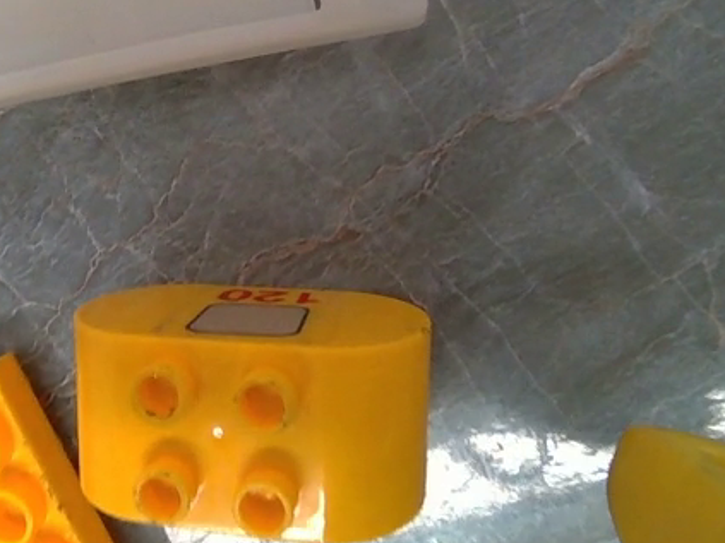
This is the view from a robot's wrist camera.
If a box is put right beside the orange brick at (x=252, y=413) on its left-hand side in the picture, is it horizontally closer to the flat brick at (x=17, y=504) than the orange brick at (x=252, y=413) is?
yes
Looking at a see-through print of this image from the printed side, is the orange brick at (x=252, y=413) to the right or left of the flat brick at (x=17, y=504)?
right
